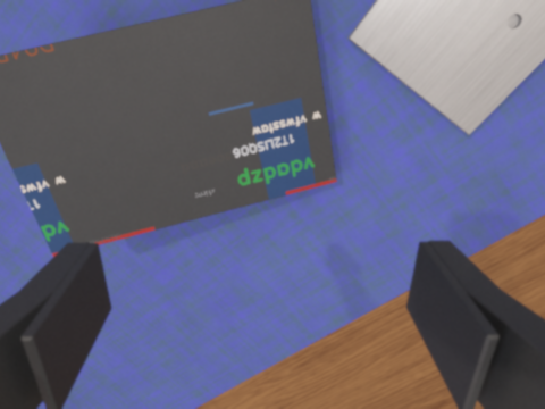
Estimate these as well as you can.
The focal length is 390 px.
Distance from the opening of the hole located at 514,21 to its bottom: 0.5 centimetres
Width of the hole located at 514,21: 0.8 centimetres
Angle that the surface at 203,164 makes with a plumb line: 73°
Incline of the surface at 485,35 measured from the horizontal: 0°
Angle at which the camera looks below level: 66°
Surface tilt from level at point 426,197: 0°
